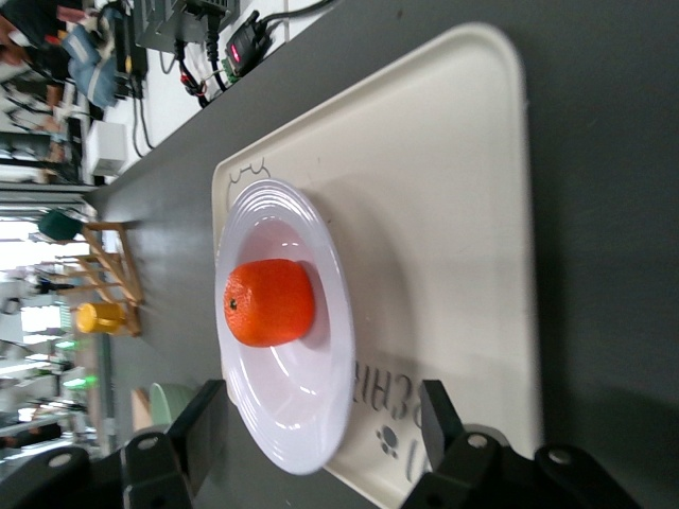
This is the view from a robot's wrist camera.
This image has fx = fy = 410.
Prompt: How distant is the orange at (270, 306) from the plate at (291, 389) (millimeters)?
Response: 96 millimeters.

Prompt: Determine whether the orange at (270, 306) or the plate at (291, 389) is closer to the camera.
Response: The orange.

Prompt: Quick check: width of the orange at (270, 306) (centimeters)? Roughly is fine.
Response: 7 centimeters.

